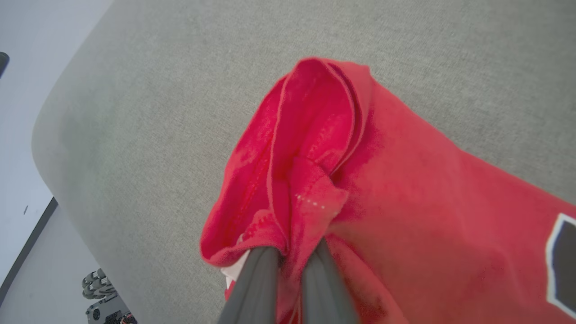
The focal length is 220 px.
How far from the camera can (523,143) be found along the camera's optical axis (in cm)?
13.0

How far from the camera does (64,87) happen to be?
1.299 ft

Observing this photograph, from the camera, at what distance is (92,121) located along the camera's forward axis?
31.5 cm

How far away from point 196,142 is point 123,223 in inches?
5.01

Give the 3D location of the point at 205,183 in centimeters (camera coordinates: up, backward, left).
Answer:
(-0.5, -20.6, 7.7)

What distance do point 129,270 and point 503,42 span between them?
1.250ft

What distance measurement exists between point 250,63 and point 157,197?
16.8cm

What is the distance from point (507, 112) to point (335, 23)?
0.515ft

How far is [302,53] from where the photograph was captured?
0.206 m

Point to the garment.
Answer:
(405,193)

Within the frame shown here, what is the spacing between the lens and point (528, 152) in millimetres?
128

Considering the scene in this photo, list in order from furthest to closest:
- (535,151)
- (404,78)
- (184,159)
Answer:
(184,159), (404,78), (535,151)

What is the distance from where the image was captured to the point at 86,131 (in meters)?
0.316

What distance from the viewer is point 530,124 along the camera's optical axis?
0.131 m

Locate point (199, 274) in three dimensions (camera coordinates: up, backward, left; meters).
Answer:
(-0.084, -0.189, 0.076)

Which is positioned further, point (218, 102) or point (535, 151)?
point (218, 102)

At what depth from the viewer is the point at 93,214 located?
26.5cm

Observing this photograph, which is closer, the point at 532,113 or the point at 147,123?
the point at 532,113
